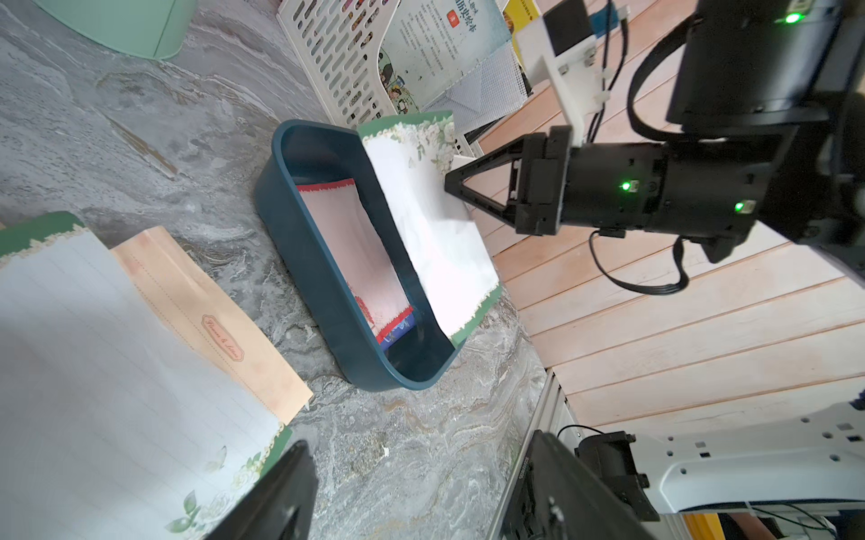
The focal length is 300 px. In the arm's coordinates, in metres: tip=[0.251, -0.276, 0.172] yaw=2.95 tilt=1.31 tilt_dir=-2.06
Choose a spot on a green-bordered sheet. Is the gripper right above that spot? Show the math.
Green-bordered sheet: at (117, 374)
Going straight down, the gripper lands at: (225, 496)
Gap right in the picture: about -0.076 m
Gap up in the picture: about 0.037 m
Picture right, in the arm's axes = (cos(yaw), sin(yaw)) = (cos(2.95), sin(2.95)) = (-0.982, 0.190)
Picture up, in the arm's axes = (-sin(yaw), cos(yaw)) = (-0.190, -0.982)
Move = gap right * picture right + gap up * picture up = -0.076 * (-0.982, 0.190) + 0.037 * (-0.190, -0.982) = (0.068, -0.051) m
Target = tip + move = (0.251, -0.276) + (0.068, -0.051) = (0.319, -0.327) m
Distance to move = sqrt(0.068^2 + (-0.051)^2) = 0.085 m
Lined up (within 0.02 m)? 0.085 >= 0.02, so no
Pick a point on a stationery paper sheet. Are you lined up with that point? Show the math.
Stationery paper sheet: at (430, 224)
Going straight down, the gripper lands at: (225, 496)
Gap right in the picture: about 0.046 m
Gap up in the picture: about 0.168 m
Picture right, in the arm's axes = (cos(yaw), sin(yaw)) = (cos(2.95), sin(2.95)) = (-0.982, 0.190)
Picture up, in the arm's axes = (-sin(yaw), cos(yaw)) = (-0.190, -0.982)
Move = gap right * picture right + gap up * picture up = 0.046 * (-0.982, 0.190) + 0.168 * (-0.190, -0.982) = (-0.077, -0.156) m
Target = tip + move = (0.251, -0.276) + (-0.077, -0.156) = (0.174, -0.432) m
Distance to move = sqrt((-0.077)^2 + (-0.156)^2) = 0.174 m
Lined up (within 0.02 m)? 0.174 >= 0.02, so no
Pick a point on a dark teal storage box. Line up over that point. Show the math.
Dark teal storage box: at (280, 224)
Going straight down, the gripper lands at: (225, 496)
Gap right in the picture: about -0.039 m (measured parallel to the ground, though from here the point appears right of the landing spot)
Gap up in the picture: about 0.168 m
Picture right, in the arm's axes = (cos(yaw), sin(yaw)) = (cos(2.95), sin(2.95)) = (-0.982, 0.190)
Picture up, in the arm's axes = (-sin(yaw), cos(yaw)) = (-0.190, -0.982)
Move = gap right * picture right + gap up * picture up = -0.039 * (-0.982, 0.190) + 0.168 * (-0.190, -0.982) = (0.006, -0.172) m
Target = tip + move = (0.251, -0.276) + (0.006, -0.172) = (0.257, -0.448) m
Distance to move = sqrt(0.006^2 + (-0.172)^2) = 0.172 m
Lined up already (within 0.02 m)? 0.172 >= 0.02, so no
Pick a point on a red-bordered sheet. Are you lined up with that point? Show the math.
Red-bordered sheet: at (350, 248)
Going straight down, the gripper lands at: (225, 496)
Gap right in the picture: about 0.038 m
Gap up in the picture: about 0.212 m
Picture right, in the arm's axes = (cos(yaw), sin(yaw)) = (cos(2.95), sin(2.95)) = (-0.982, 0.190)
Picture up, in the arm's axes = (-sin(yaw), cos(yaw)) = (-0.190, -0.982)
Move = gap right * picture right + gap up * picture up = 0.038 * (-0.982, 0.190) + 0.212 * (-0.190, -0.982) = (-0.078, -0.201) m
Target = tip + move = (0.251, -0.276) + (-0.078, -0.201) = (0.173, -0.477) m
Distance to move = sqrt((-0.078)^2 + (-0.201)^2) = 0.216 m
Lined up (within 0.02 m)? 0.216 >= 0.02, so no
